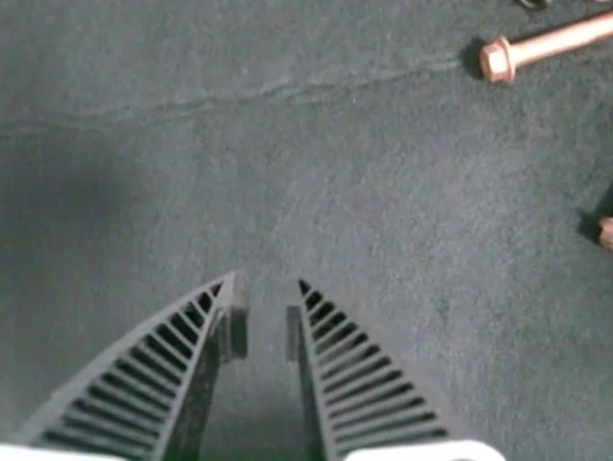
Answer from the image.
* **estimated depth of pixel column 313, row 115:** 10.5 inches
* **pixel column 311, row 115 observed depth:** 10.5 inches
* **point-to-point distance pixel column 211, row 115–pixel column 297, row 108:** 1.7 inches
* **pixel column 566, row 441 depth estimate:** 9.8 inches
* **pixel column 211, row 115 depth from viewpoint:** 10.8 inches
